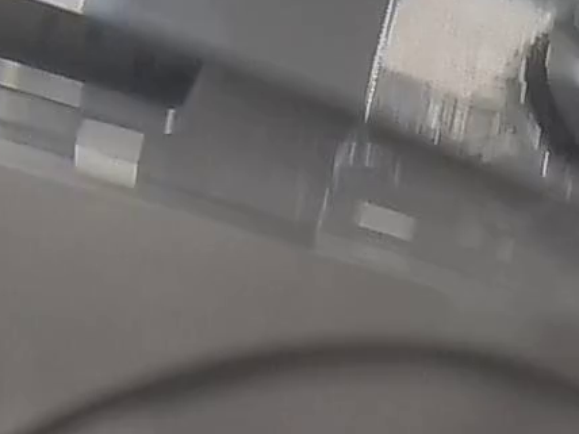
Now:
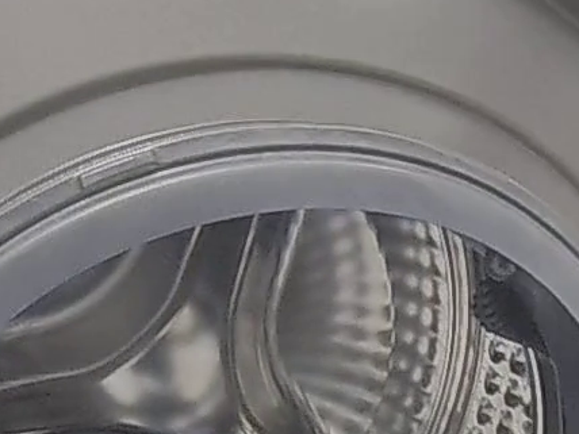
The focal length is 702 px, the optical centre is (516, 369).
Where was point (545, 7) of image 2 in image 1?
[558, 406]
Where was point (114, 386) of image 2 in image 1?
out of view
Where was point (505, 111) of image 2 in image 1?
out of view
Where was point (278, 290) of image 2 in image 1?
out of view
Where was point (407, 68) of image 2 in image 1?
out of view
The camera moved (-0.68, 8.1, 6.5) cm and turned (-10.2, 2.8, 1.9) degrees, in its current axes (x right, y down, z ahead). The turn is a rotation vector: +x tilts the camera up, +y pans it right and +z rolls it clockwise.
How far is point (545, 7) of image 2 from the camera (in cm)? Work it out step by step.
Match in image 1: (558, 406)
Lens distortion: too large to triangulate
Depth by eye ≈ 20.9 cm
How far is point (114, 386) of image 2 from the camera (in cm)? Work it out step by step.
Match in image 1: out of view, so can't triangulate
Depth by eye ≈ 42.7 cm
